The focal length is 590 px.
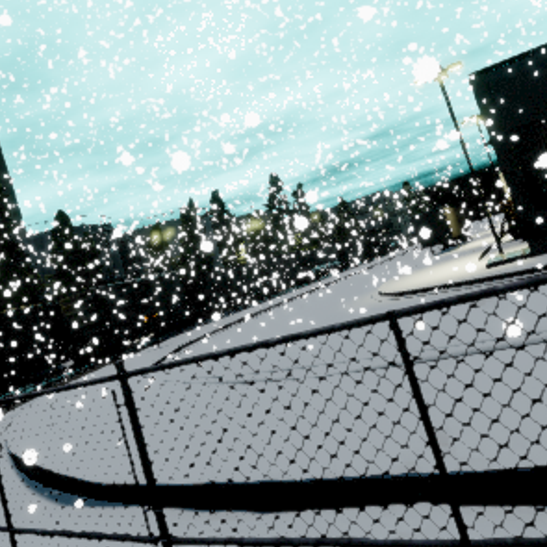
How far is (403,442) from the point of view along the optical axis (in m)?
7.23

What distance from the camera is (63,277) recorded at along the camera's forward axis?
184 ft

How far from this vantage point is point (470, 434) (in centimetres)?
685

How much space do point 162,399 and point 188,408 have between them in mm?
2745

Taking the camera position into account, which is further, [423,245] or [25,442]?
[423,245]

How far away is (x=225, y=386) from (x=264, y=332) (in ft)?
49.1

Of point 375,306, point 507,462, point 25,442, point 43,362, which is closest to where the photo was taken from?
point 507,462

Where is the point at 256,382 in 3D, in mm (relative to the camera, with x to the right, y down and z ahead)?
(-442, 2481, 14255)

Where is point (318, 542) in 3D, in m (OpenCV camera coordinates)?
(0.21, 1.35, 3.22)

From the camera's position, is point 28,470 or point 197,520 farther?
point 28,470

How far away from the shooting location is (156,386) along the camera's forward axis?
62.8ft

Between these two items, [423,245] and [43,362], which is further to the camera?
[423,245]

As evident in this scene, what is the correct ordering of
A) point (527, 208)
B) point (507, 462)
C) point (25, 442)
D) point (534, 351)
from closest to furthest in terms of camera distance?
point (507, 462) → point (534, 351) → point (25, 442) → point (527, 208)

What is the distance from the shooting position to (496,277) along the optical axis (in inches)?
872

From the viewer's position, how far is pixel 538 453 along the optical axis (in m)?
5.86

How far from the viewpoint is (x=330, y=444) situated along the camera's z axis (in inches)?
313

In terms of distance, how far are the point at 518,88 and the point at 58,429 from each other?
21073 millimetres

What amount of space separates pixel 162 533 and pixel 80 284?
56.3m

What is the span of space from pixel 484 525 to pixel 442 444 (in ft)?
5.16

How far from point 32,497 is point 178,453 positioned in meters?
4.05

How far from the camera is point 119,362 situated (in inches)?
151

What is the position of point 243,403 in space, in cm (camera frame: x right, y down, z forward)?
(-64, 254, 1228)

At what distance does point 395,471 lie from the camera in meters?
6.42
